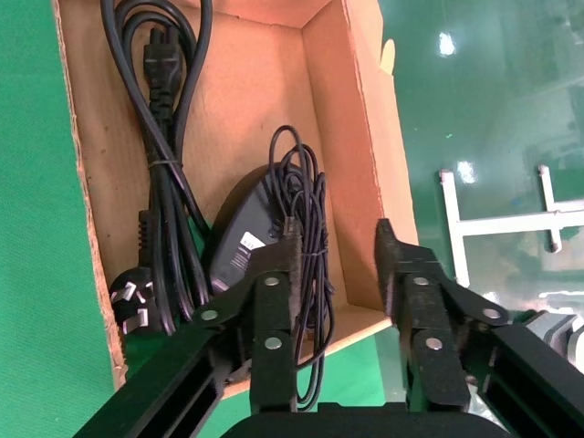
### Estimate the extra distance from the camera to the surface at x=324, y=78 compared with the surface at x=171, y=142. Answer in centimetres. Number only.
7.4

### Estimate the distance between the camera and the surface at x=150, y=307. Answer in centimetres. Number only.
20.8

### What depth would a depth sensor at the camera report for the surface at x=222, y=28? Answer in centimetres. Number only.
27.5

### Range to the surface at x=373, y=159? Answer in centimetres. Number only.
28.0

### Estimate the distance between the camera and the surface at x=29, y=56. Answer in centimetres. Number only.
21.2

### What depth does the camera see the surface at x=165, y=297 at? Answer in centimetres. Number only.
20.7

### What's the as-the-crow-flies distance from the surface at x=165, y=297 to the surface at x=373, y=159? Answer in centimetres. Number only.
16.5

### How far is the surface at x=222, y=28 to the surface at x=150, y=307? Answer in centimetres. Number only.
19.0

